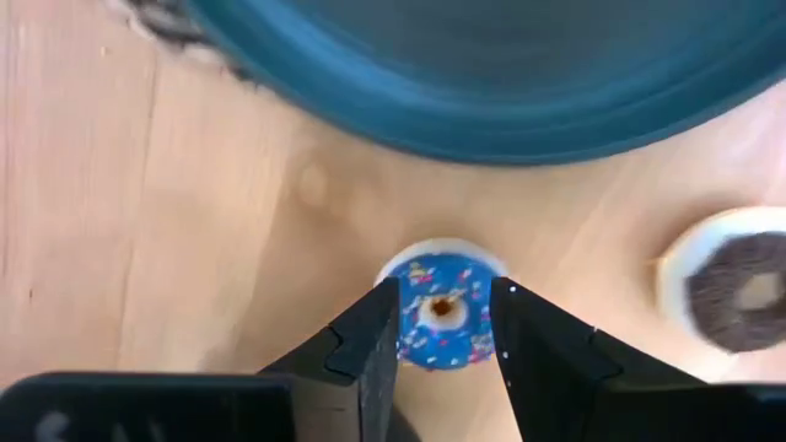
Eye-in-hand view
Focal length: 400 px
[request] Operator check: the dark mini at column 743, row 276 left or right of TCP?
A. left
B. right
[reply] B.
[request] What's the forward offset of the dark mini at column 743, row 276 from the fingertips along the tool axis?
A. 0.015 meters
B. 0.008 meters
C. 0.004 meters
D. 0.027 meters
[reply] D.
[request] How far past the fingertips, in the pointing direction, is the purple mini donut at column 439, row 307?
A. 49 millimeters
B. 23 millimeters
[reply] B.
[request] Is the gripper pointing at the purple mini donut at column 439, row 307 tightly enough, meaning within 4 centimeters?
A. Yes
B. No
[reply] A.
